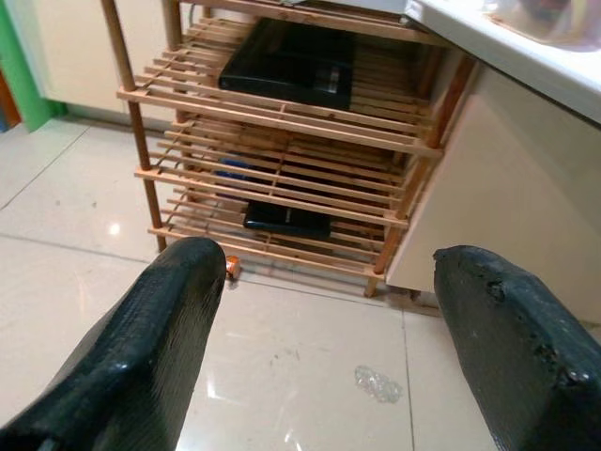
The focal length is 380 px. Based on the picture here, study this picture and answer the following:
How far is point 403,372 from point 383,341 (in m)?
0.080

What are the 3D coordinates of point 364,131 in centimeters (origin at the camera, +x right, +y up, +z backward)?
(12.0, 16.5, -70.8)

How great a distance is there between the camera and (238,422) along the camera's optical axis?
0.745m

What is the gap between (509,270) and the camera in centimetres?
7.6

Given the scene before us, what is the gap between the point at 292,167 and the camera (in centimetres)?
90.5

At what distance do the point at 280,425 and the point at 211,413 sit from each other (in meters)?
0.138

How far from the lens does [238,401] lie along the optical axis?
0.772 metres

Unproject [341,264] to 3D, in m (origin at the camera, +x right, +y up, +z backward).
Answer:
(0.108, -0.120, -1.007)

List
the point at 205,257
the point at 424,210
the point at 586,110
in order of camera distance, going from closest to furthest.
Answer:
1. the point at 205,257
2. the point at 586,110
3. the point at 424,210

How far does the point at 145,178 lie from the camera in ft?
2.784

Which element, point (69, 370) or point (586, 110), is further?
point (586, 110)

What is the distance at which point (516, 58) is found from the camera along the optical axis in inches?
13.95

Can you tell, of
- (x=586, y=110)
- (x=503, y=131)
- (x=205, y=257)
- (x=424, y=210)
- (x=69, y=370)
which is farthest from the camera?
(x=424, y=210)

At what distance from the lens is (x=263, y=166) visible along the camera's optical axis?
0.912 m

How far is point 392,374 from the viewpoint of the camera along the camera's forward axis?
843mm

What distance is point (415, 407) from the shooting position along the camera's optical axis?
79.9cm

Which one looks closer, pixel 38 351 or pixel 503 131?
pixel 503 131

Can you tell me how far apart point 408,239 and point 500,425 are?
76.3 centimetres

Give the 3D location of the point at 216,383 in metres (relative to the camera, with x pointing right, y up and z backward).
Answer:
(-0.176, -0.345, -0.792)

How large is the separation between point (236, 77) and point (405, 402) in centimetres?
75.7

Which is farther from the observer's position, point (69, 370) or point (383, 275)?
point (383, 275)

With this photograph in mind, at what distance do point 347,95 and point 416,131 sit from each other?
15.0cm

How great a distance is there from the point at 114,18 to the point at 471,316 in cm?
74.2
